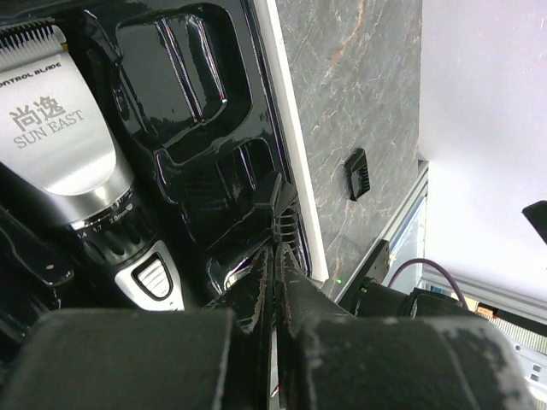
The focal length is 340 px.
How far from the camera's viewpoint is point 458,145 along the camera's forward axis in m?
0.558

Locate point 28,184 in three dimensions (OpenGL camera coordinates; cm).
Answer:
(-7.6, 0.7, -10.1)

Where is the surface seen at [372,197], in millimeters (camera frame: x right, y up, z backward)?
(125, 11, -444)

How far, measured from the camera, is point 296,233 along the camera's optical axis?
151 millimetres

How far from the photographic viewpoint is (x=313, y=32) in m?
0.268

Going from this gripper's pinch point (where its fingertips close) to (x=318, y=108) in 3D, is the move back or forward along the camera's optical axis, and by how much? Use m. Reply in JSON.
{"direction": "forward", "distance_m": 0.148}

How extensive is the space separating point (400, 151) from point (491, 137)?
0.158m

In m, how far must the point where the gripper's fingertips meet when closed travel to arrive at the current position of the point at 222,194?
0.038

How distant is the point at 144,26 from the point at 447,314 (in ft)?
1.271

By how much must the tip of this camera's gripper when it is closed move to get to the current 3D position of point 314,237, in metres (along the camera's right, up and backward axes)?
(0.025, -0.002, -0.071)

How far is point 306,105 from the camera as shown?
28.3 cm

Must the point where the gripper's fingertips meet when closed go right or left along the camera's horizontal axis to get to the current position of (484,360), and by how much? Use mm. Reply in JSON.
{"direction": "right", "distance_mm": 21}

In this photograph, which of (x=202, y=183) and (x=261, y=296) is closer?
(x=261, y=296)

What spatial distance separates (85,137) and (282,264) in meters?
0.079

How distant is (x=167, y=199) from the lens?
136 mm

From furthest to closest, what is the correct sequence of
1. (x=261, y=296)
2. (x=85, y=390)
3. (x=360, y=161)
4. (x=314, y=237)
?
(x=360, y=161), (x=314, y=237), (x=261, y=296), (x=85, y=390)

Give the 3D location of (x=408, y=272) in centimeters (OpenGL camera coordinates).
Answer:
(25.8, -13.1, -66.3)

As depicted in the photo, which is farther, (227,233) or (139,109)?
(227,233)

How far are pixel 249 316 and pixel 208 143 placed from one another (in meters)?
0.094

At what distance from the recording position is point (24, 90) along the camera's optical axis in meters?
0.100

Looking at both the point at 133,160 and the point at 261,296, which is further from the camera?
the point at 133,160

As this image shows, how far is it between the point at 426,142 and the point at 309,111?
37.9 cm

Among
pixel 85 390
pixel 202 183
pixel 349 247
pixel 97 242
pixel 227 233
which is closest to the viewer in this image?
pixel 85 390

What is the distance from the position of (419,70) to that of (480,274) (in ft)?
1.538

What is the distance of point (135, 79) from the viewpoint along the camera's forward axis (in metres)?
0.126

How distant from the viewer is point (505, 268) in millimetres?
661

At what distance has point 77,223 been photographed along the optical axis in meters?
0.112
